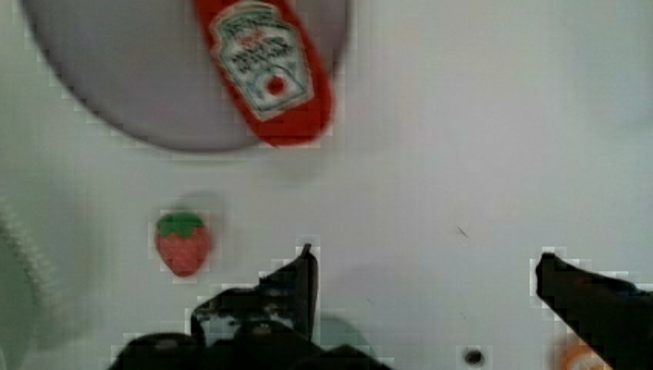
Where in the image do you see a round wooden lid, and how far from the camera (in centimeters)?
Can't see any round wooden lid.

